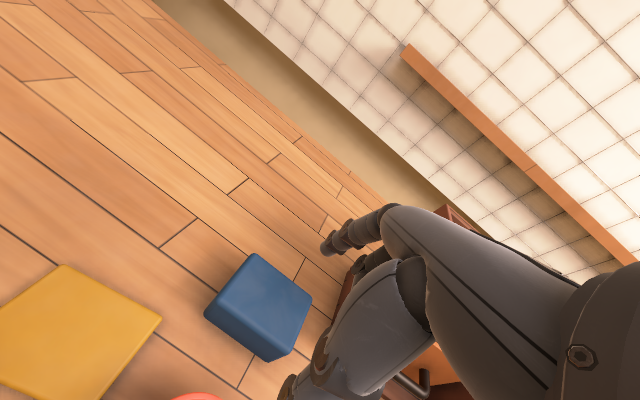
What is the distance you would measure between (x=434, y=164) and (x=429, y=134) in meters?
0.16

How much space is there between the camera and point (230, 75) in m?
0.77

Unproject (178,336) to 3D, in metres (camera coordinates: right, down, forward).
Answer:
(-0.179, 0.173, 0.302)

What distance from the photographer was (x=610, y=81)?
33.73 inches

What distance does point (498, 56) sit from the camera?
919mm

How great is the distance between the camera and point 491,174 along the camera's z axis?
1.13 m

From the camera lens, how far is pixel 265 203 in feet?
1.71

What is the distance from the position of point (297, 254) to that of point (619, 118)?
1.31 m

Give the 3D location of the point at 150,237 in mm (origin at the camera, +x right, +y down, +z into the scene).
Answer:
(-250, 55, 352)

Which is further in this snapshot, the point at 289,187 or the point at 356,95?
the point at 356,95

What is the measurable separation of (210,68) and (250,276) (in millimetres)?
683

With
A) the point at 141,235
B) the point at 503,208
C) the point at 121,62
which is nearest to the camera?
the point at 141,235

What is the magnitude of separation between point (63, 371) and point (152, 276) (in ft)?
0.38

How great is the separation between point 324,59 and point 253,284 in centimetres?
111.5

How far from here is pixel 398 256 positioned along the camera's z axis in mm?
99

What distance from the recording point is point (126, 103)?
1.544 ft

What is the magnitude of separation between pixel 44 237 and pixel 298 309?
325 millimetres

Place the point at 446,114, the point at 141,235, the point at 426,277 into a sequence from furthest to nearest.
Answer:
the point at 446,114 → the point at 141,235 → the point at 426,277

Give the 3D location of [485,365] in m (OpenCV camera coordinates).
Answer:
(0.036, 0.036, 0.051)

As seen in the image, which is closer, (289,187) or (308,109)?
(289,187)

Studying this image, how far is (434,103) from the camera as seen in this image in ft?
3.50

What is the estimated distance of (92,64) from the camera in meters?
0.48
